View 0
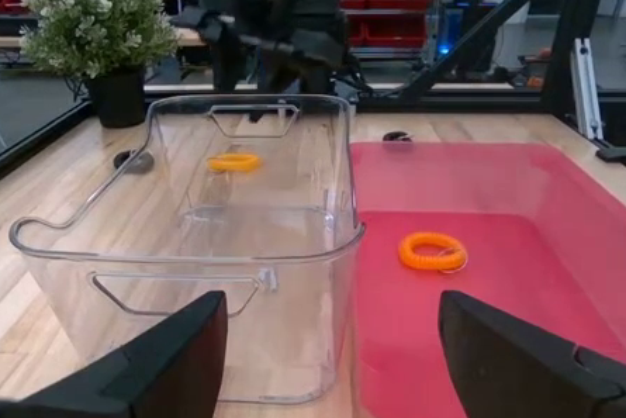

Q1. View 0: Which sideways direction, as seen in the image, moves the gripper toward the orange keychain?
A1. right

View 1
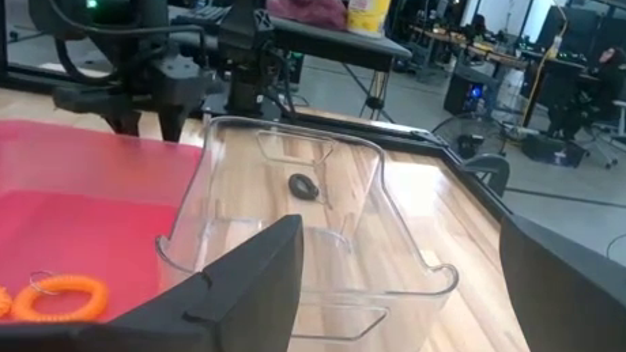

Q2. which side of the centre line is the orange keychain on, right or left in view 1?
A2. left

